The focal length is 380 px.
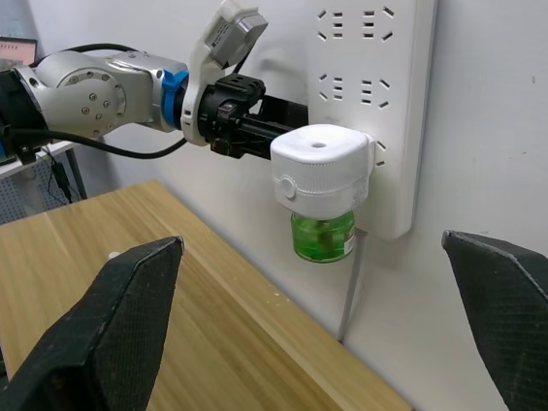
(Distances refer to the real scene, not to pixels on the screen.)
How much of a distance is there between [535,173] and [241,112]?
19.0cm

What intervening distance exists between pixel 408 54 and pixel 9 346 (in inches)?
19.72

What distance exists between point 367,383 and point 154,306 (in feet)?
1.213

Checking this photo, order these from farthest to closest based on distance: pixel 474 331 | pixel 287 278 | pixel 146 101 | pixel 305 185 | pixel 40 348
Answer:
pixel 287 278 > pixel 146 101 > pixel 305 185 > pixel 474 331 > pixel 40 348

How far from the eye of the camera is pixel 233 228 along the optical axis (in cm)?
56.4

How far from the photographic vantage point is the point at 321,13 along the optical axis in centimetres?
22.4

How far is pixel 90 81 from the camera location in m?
0.276

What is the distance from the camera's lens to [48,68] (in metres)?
0.272

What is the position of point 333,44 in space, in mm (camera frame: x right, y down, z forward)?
(35, -97, 227)

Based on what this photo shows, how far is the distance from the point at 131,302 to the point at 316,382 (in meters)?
0.371

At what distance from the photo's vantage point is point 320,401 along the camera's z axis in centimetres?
37.7

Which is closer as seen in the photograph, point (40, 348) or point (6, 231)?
point (40, 348)

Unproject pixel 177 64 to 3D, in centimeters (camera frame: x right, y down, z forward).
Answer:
(-8.0, -11.8, 31.9)

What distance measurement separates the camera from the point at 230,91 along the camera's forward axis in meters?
0.281

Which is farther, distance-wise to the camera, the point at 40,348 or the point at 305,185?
the point at 305,185

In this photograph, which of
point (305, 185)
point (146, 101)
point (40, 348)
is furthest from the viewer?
point (146, 101)

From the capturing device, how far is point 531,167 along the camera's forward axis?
20.7 centimetres

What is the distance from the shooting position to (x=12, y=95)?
10.15 inches

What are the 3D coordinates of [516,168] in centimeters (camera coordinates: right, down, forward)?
(13.8, -2.1, 21.2)

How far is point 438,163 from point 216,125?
0.158m

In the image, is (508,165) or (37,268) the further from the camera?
(37,268)

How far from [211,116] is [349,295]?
0.230 m

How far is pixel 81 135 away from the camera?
0.288 meters
